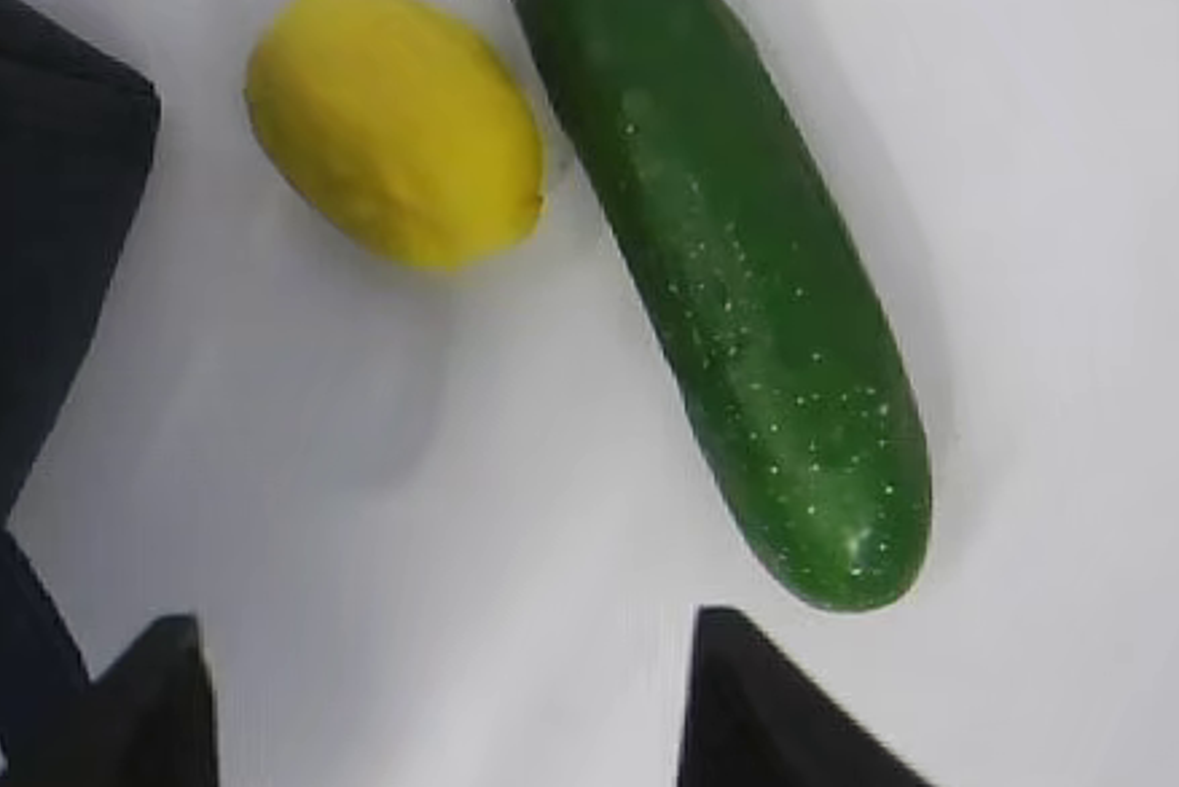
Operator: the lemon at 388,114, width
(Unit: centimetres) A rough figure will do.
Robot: roughly 7 centimetres
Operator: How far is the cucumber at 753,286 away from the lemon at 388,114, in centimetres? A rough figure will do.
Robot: roughly 9 centimetres
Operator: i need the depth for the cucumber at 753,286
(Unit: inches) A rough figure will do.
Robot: roughly 11 inches
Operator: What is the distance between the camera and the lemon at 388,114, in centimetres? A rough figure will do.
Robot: roughly 28 centimetres
